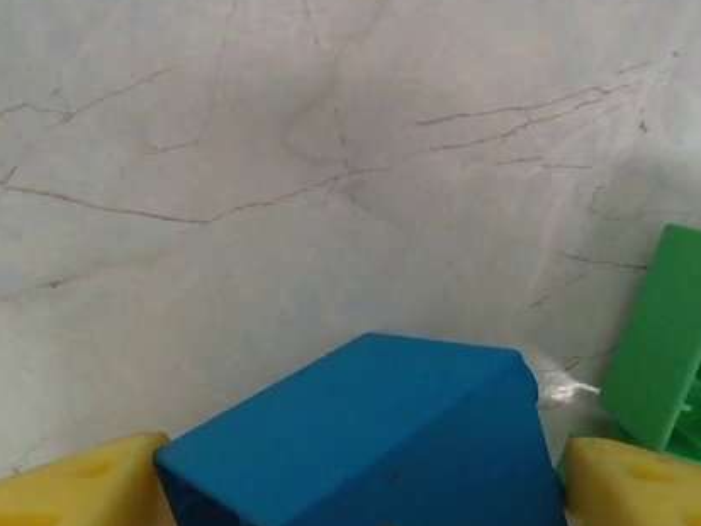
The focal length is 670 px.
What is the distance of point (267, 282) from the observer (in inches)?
4.17

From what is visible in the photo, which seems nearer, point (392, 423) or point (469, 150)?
point (392, 423)

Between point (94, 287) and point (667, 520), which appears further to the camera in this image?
point (94, 287)

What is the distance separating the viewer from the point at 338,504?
71 millimetres

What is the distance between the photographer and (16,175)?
100mm

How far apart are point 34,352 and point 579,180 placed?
90mm

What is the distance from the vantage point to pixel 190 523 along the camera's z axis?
0.09 m

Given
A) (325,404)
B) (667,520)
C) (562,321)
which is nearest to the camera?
(667,520)

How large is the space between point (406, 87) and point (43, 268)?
0.06 m

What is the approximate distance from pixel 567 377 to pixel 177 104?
0.253ft

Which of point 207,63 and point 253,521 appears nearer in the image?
point 253,521

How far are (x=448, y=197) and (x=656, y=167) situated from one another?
0.04 meters

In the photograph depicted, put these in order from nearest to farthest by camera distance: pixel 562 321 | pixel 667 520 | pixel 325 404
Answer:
pixel 667 520 → pixel 325 404 → pixel 562 321

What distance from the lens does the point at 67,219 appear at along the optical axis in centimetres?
10.2

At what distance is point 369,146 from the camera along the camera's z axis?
0.338ft

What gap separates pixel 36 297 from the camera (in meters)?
0.10

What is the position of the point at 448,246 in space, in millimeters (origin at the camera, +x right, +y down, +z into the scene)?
(16, -3, 107)

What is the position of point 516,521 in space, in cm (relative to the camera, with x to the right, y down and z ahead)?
(2.1, 3.2, 8.4)

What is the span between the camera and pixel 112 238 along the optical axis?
4.05 inches

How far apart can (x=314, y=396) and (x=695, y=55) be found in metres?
0.08

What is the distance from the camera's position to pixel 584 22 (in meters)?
0.10

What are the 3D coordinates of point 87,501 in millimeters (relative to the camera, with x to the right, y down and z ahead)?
(-28, 26, 73)

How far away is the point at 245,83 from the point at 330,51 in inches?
0.54
